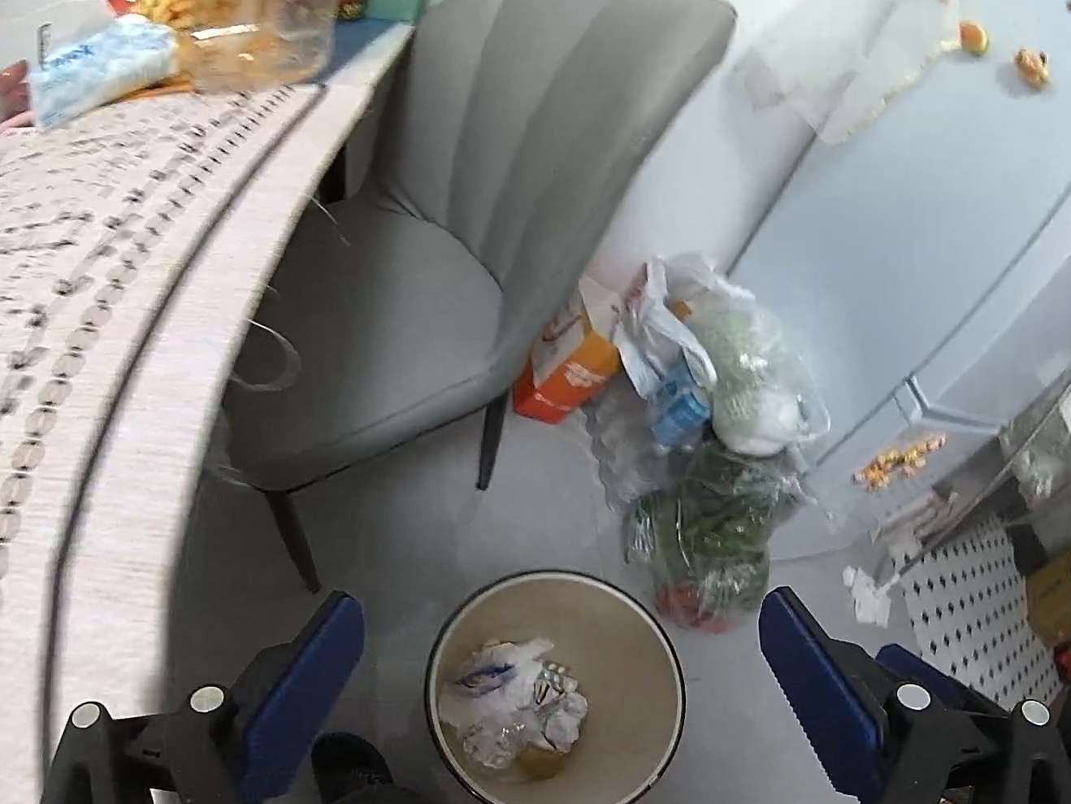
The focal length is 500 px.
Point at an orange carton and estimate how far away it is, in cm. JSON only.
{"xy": [574, 358], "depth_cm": 93.9}
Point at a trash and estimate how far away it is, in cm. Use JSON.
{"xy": [516, 710], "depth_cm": 57.2}
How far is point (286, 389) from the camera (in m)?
0.46
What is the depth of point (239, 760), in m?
0.06
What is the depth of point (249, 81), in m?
0.23
